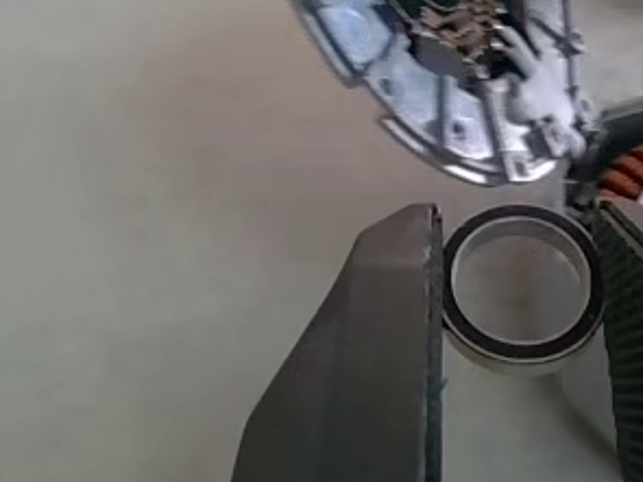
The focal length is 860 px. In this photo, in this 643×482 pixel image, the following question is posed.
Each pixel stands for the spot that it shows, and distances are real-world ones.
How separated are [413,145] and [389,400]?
0.209 feet

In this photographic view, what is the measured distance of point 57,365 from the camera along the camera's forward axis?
0.505ft

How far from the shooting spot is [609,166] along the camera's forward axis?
17.9cm

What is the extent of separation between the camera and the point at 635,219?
3.43 inches

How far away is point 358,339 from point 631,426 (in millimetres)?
30

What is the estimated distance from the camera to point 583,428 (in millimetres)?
155

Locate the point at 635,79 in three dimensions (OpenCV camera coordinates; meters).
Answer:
(0.090, -0.046, 0.235)

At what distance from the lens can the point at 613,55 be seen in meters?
0.243

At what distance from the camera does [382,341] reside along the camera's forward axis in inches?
2.81

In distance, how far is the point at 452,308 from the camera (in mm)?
104

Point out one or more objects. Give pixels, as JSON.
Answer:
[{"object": "small silver ring", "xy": [522, 354]}]

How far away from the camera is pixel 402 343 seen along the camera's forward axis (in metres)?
0.071

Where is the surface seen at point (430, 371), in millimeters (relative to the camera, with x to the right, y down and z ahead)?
(9, 10, 68)
